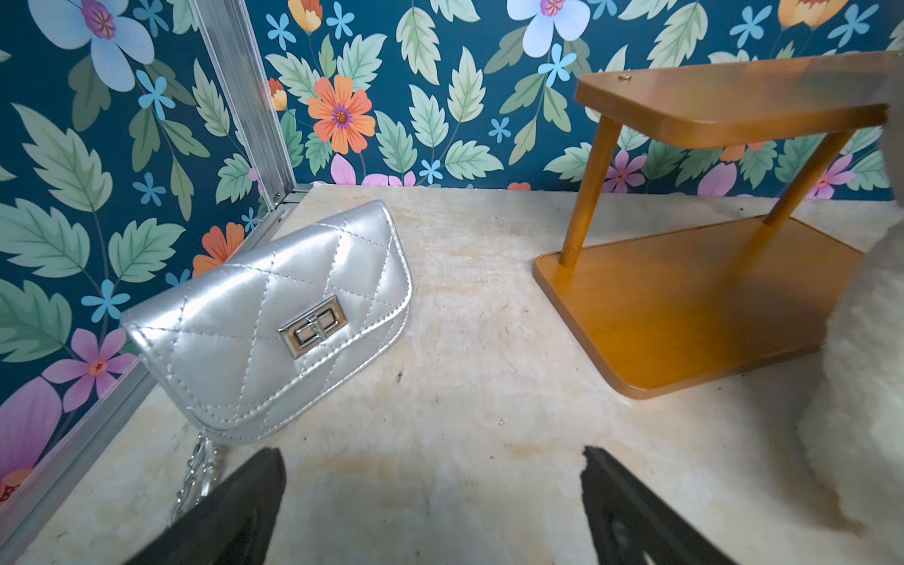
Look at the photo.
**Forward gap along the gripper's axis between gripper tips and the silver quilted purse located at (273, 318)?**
Roughly 7.5cm ahead of the tips.

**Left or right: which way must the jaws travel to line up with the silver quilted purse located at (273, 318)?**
The answer is left.

